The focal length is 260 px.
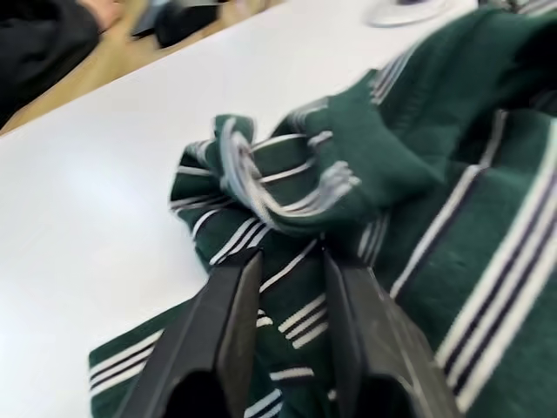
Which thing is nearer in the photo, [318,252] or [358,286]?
[358,286]

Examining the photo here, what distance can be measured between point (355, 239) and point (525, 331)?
0.047m

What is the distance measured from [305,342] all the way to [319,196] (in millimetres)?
48

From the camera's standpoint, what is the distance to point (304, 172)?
4.15 inches

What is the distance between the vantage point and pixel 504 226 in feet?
0.234

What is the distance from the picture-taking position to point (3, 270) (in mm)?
168

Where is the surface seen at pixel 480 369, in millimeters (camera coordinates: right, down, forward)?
(46, 33, 62)

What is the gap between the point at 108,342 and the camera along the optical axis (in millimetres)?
113

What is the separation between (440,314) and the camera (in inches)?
2.75

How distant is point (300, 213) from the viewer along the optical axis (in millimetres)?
91

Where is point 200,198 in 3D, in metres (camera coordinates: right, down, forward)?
(-0.040, -0.014, 0.124)

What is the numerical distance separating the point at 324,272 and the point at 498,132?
74mm

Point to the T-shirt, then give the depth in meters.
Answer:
(452, 210), 0.079 meters

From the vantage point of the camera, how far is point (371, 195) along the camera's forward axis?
0.082 meters

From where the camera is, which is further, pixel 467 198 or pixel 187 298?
pixel 187 298

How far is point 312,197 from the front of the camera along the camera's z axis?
3.80 inches

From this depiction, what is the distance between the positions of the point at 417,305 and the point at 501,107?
74 mm
